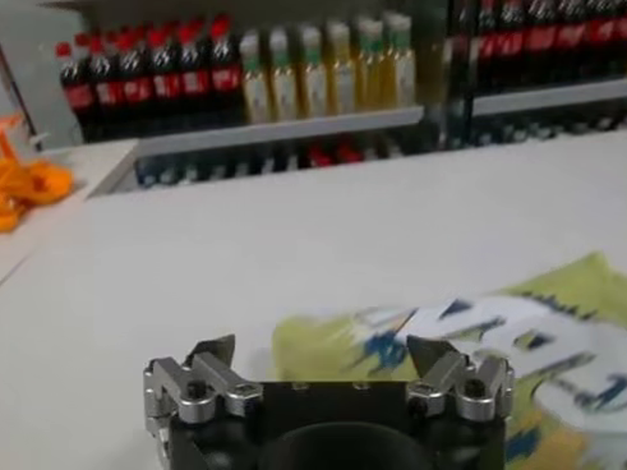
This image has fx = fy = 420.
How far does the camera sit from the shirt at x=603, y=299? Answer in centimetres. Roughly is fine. 30 centimeters
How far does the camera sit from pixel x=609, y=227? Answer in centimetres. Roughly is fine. 40 centimeters
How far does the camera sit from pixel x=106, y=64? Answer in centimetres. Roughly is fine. 97 centimeters
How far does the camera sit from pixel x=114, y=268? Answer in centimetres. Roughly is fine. 41 centimeters
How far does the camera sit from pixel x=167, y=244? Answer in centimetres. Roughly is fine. 44 centimeters
